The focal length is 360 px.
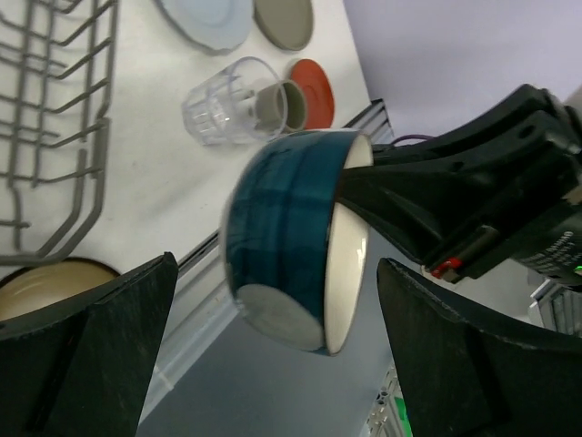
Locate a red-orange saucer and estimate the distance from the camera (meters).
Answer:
(312, 91), 0.576 meters

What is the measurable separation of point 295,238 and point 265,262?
0.017 m

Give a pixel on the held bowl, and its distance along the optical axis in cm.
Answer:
[292, 232], 13.5 cm

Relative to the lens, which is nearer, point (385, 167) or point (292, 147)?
point (292, 147)

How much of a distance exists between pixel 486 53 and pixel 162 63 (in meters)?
0.578

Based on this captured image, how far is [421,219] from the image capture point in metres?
0.205

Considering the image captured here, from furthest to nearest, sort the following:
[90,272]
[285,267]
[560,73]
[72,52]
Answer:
[560,73] > [72,52] > [90,272] > [285,267]

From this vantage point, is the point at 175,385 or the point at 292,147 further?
the point at 175,385

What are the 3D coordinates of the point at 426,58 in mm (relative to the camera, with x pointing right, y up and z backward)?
(272, 321, -699)

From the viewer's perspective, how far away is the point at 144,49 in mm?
357

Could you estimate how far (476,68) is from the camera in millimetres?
663

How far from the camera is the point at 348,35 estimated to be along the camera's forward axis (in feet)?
2.261

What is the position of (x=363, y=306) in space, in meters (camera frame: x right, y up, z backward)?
(0.146, -0.169, -0.705)

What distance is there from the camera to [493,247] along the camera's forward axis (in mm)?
186

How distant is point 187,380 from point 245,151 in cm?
28.0

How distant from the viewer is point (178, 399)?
1.239ft

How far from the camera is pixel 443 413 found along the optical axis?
3.36 inches

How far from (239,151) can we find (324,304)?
351 millimetres

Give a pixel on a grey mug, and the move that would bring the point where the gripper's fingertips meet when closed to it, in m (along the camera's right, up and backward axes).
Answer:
(278,105), offset (-0.007, 0.154, -0.271)

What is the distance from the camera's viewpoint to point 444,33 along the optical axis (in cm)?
65.9
